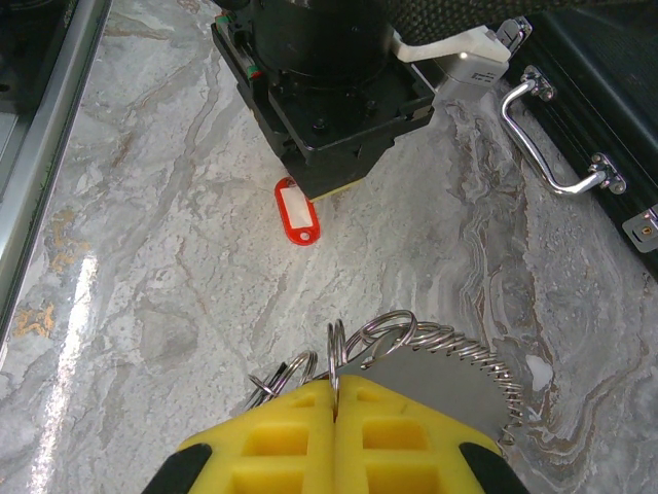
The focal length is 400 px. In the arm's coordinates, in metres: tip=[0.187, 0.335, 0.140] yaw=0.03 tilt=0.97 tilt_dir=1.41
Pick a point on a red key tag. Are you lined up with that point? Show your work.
Red key tag: at (295, 208)
Spot straight below the gripper: (269, 436)
Error right in the picture ≈ 0.007 m
Error up in the picture ≈ 0.127 m
Picture right, in the arm's axes = (cos(yaw), sin(yaw)) = (cos(0.03), sin(0.03)) = (1.000, 0.030)
Picture up, in the arm's axes = (-sin(yaw), cos(yaw)) = (-0.030, 1.000)
Move = error right × picture right + error up × picture up = 0.007 × (1.000, 0.030) + 0.127 × (-0.030, 1.000) = (0.003, 0.127) m
Target = tip + move = (0.187, 0.335) + (0.003, 0.127) = (0.190, 0.462) m
Length of the move = √(0.003² + 0.127²) = 0.127 m
Lined up (within 0.02 m)? 0.127 ≥ 0.02, so no
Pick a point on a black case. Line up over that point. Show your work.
Black case: at (594, 54)
Spot straight below the gripper: (269, 436)
Error right in the picture ≈ 0.225 m
Error up in the picture ≈ 0.263 m
Picture right, in the arm's axes = (cos(yaw), sin(yaw)) = (cos(0.03), sin(0.03)) = (1.000, 0.030)
Picture up, in the arm's axes = (-sin(yaw), cos(yaw)) = (-0.030, 1.000)
Move = error right × picture right + error up × picture up = 0.225 × (1.000, 0.030) + 0.263 × (-0.030, 1.000) = (0.217, 0.270) m
Target = tip + move = (0.187, 0.335) + (0.217, 0.270) = (0.404, 0.605) m
Length of the move = √(0.217² + 0.270²) = 0.346 m
Lined up already (within 0.02 m)? 0.346 ≥ 0.02, so no
